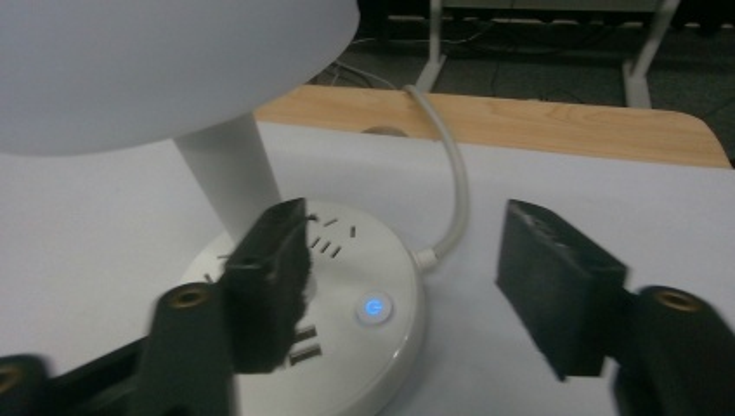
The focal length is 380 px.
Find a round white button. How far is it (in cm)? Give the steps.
Pixel: (377, 304)
Edge pixels: (357, 307), (392, 307)
Apparent size = 392 - 357 = 35 px
Physical size: about 1.5 cm
Distance from the camera = focal length * physical size / apparent size = 380 * 1.5 / 35 = 16.3 cm
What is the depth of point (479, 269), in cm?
20.5
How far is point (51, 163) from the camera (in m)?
0.313
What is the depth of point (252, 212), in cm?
12.3
